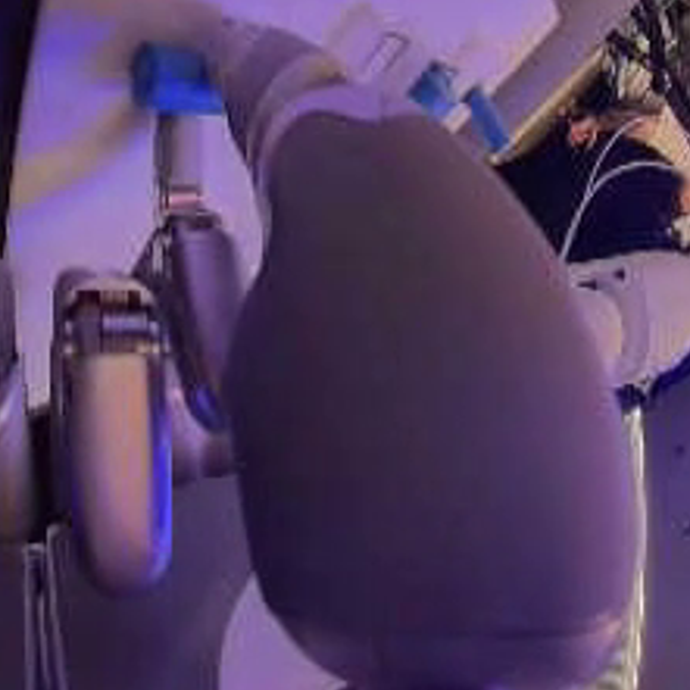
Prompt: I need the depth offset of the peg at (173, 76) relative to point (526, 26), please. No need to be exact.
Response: -17 centimeters

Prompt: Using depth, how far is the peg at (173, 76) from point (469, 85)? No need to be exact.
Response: 25 centimeters

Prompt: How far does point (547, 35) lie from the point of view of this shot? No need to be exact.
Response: 33 centimeters

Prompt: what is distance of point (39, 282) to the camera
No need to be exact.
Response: 14 centimeters

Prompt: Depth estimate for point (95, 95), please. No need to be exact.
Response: 9 centimeters

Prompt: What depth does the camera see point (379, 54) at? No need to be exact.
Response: 14 centimeters

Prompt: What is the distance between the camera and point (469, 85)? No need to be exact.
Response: 27 centimeters

